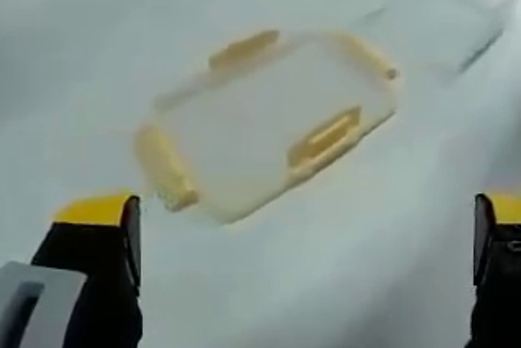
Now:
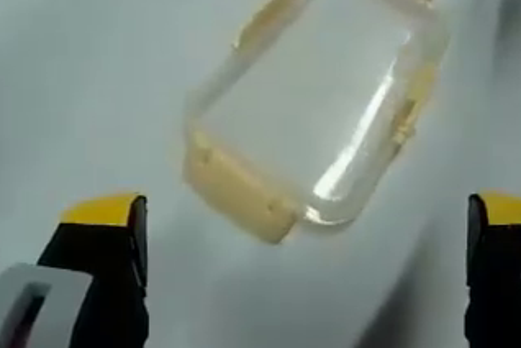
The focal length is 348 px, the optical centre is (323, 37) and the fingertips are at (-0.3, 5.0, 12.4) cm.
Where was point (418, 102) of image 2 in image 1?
[326, 152]
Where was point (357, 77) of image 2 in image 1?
[293, 121]
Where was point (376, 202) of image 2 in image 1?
[266, 213]
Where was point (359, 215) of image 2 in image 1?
[248, 217]
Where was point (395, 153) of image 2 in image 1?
[295, 184]
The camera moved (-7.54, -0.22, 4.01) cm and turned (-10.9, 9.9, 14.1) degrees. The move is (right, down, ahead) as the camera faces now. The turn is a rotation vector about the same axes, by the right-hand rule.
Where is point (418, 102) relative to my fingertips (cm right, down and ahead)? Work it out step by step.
Same point in image 1: (326, 152)
Lens distortion: small
Corrected for the turn = (326, 152) rotated by (10.9, -9.9, -14.1) degrees = (286, 86)
Parallax in x = 286 − 418 = -132 px
Pixels from centre = 286 − 323 = -37 px
Depth = (focal length × move right − pixels from centre × move ahead) / parallax = (348 × (-7.54) − (-37) × 4.01) / (-132) = (-2623.92 − (-148.37)) / (-132) = -2475.55 / (-132) = 18.8 cm
Right of the camera ≈ 5.3 cm
Down from the camera ≈ 3.7 cm
Offset = (right, down, depth) − fingertips = (5.3, 3.7, 18.8) − (-0.3, 5.0, 12.4) = (5.6, -1.3, 6.4) cm
Would closing now pinch that exact spot? no
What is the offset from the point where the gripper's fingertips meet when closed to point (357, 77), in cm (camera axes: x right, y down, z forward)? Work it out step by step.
Same point in image 1: (293, 121)
Lens distortion: small
Corrected for the turn = (293, 121) rotated by (10.9, -9.9, -14.1) degrees = (247, 67)
Parallax in x = 247 − 357 = -110 px
Pixels from centre = 247 − 323 = -76 px
Depth = (focal length × move right − pixels from centre × move ahead) / parallax = (348 × (-7.54) − (-76) × 4.01) / (-110) = (-2623.92 − (-304.76)) / (-110) = -2319.16 / (-110) = 21.1 cm
Right of the camera = (x − centre x) × depth / focal length = (357 − 323) × 21.1 / 348 = 2.1 cm
Down from the camera = (y − centre y) × depth / focal length = (77 − 37) × 21.1 / 348 = 2.4 cm
Offset = (right, down, depth) − fingertips = (2.1, 2.4, 21.1) − (-0.3, 5.0, 12.4) = (2.4, -2.6, 8.7) cm
Would closing now pinch that exact spot? no
